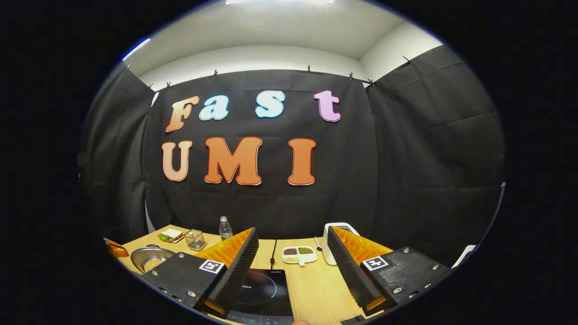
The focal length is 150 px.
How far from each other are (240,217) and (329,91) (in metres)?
1.16

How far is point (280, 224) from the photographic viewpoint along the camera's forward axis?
32.96 inches

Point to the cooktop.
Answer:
[264,293]

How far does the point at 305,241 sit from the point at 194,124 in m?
1.12

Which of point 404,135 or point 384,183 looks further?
point 384,183

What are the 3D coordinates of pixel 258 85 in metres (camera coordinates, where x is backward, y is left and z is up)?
(-0.879, 0.226, 0.668)

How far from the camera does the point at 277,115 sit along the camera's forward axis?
86.7 cm

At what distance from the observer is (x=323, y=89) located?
0.91 meters

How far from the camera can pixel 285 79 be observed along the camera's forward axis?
35.40 inches

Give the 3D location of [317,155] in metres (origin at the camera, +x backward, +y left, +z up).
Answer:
(-0.884, -0.178, 0.073)

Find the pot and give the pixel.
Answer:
(150, 256)

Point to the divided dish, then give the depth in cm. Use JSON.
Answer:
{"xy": [299, 254], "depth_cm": 55.2}

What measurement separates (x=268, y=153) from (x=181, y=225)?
0.93 m

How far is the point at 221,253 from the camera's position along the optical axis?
0.08 meters

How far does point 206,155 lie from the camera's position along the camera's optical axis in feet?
2.65

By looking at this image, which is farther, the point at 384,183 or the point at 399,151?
the point at 384,183

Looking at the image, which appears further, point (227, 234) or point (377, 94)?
point (377, 94)

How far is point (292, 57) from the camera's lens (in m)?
1.06

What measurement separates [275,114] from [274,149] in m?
0.26

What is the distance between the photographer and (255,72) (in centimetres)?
89.5
